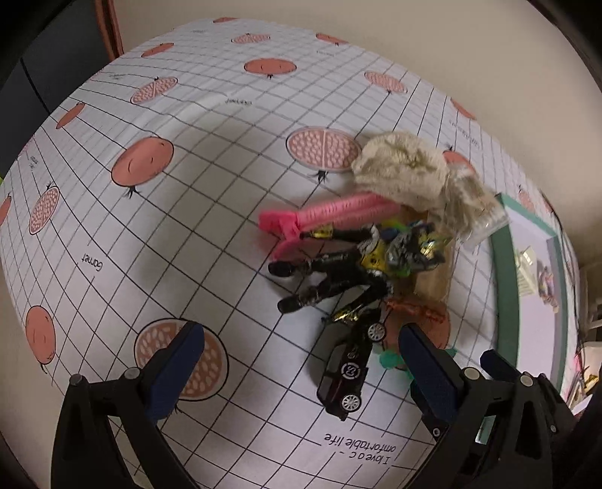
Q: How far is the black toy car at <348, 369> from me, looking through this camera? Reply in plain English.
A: The camera sees the black toy car at <348, 369> at a depth of 12.0 centimeters.
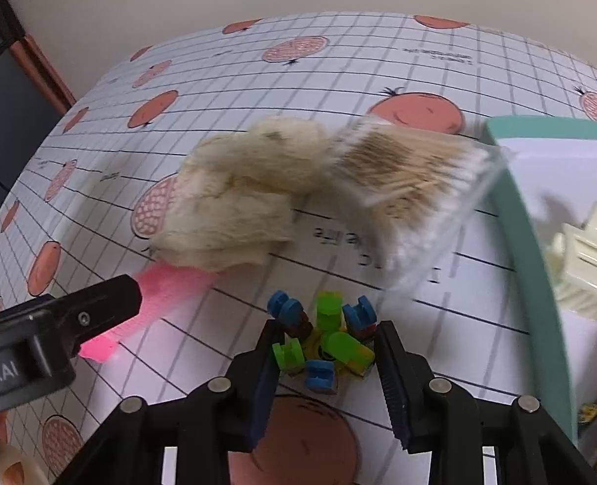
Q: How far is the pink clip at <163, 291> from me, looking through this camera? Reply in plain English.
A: The camera sees the pink clip at <163, 291> at a depth of 14.3 centimeters.
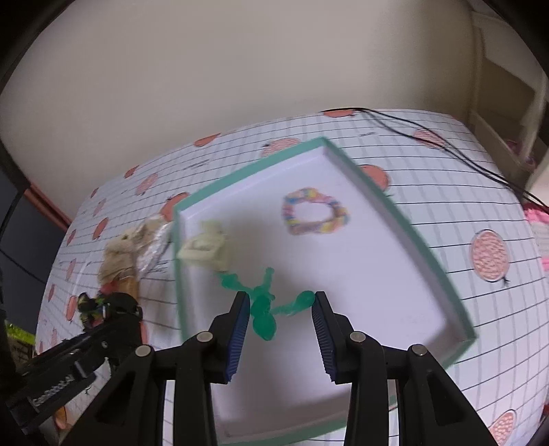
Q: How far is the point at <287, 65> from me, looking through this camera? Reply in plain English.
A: The camera sees the point at <287, 65> at a depth of 32.0 centimeters.
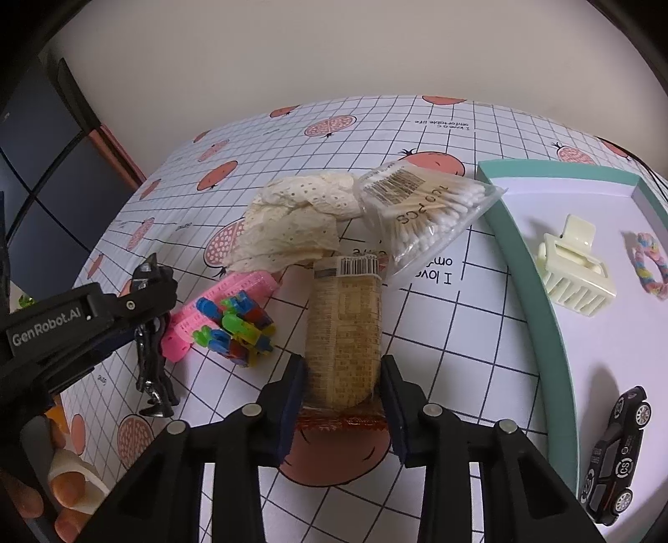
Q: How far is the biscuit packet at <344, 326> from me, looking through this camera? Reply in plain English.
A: The camera sees the biscuit packet at <344, 326> at a depth of 12.0 centimeters.
